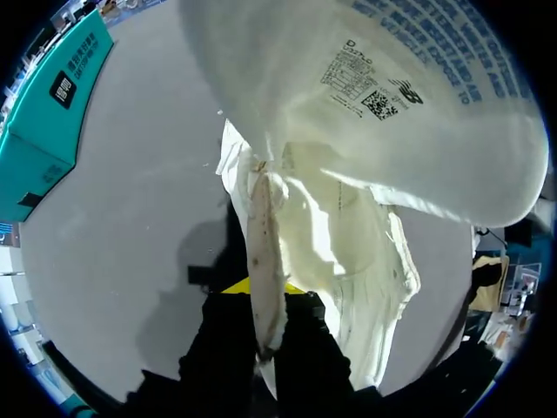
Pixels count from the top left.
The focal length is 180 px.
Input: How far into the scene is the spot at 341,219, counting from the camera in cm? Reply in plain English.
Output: The depth of the spot at 341,219 is 16.9 cm.
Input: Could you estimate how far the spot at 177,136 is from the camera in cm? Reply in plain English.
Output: The distance from the camera to the spot at 177,136 is 16.0 cm.
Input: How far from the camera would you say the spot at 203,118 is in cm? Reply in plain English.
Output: Seen from the camera, the spot at 203,118 lies at a depth of 16.5 cm.
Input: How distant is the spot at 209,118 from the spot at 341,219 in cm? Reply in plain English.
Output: In the real scene, the spot at 341,219 and the spot at 209,118 are separated by 16.7 cm, point to point.
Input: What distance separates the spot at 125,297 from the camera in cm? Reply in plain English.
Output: In camera coordinates, the spot at 125,297 has a depth of 13.1 cm.
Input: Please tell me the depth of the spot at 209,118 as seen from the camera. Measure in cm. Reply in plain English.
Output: In camera coordinates, the spot at 209,118 has a depth of 16.6 cm.
